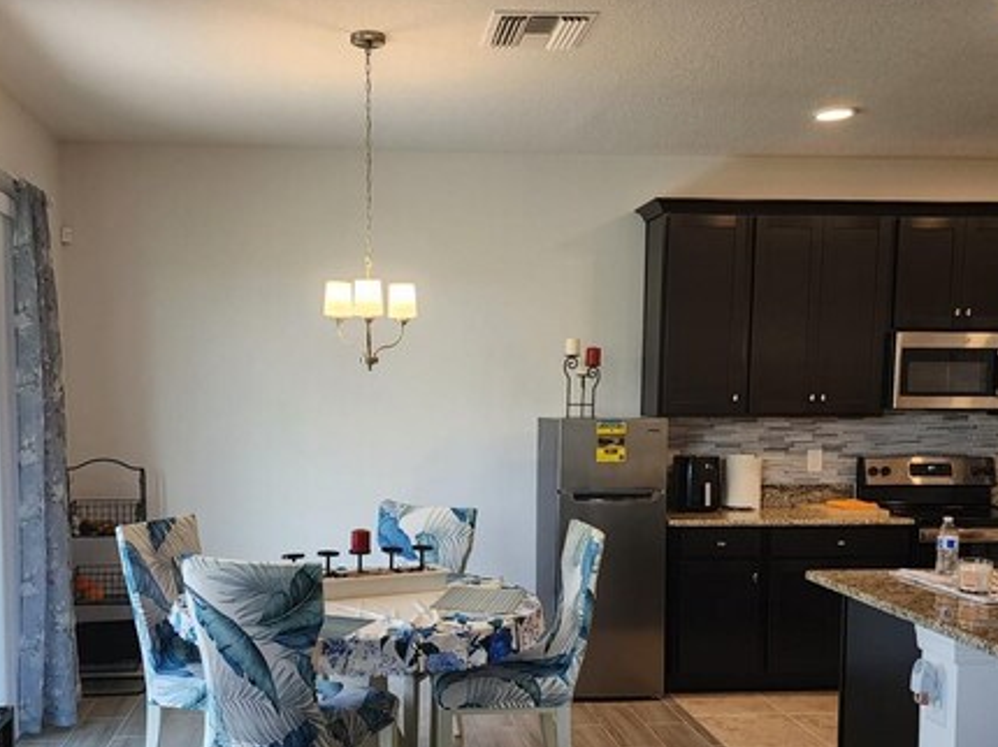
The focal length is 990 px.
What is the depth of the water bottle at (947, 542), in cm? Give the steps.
Edges: (948, 515), (946, 575)
True span ~ 18.6 cm
Span in pixels = sqrt((948 - 946)**2 + (575 - 515)**2) = 60 px
Depth = focal length * true span / span in pixels = 990 * 18.6 / 60 = 306.9 cm
